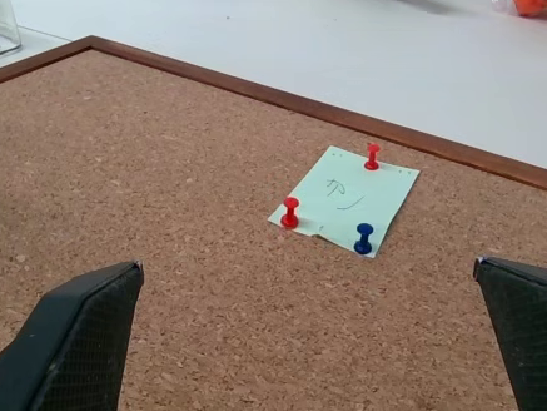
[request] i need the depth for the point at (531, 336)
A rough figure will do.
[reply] About 8 centimeters
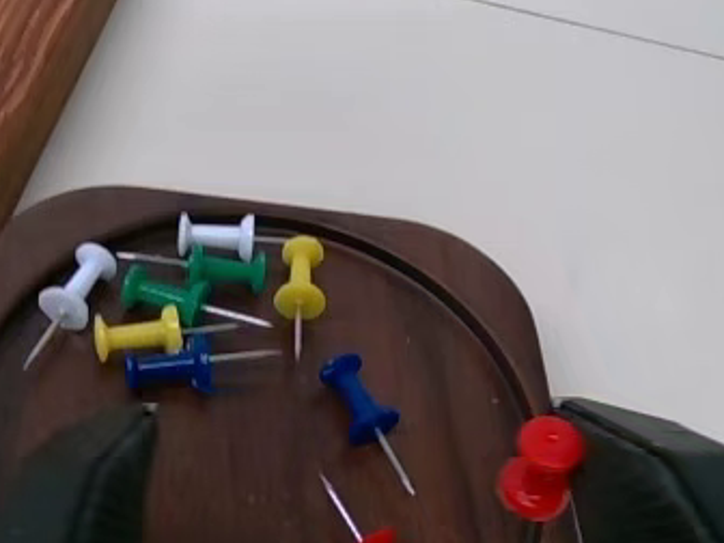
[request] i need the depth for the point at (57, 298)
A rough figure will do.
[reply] About 13 centimeters
